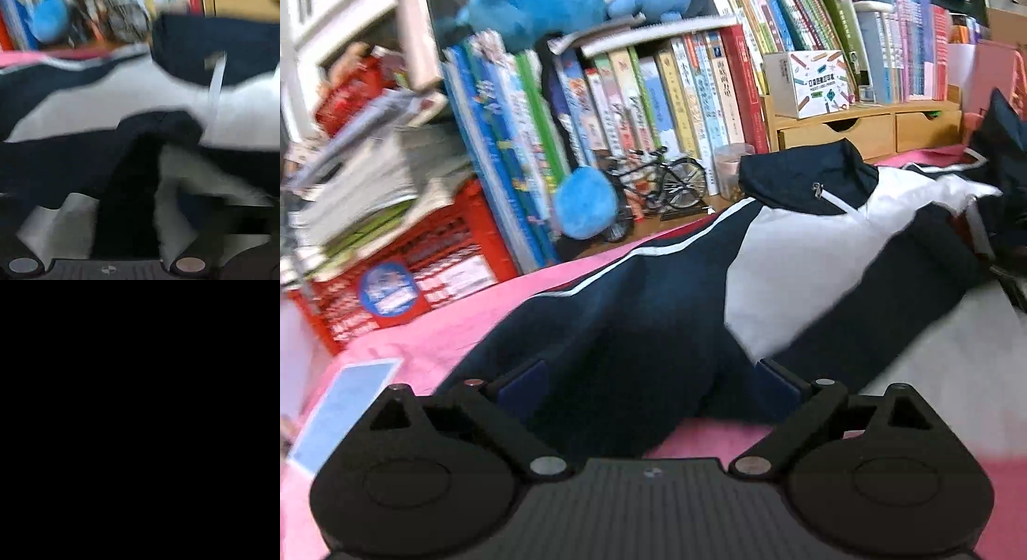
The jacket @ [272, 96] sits 0.25 m from the camera.
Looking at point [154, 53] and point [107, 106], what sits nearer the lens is point [107, 106].
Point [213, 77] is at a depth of 0.31 m.
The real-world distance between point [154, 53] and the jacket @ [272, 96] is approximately 0.16 m.
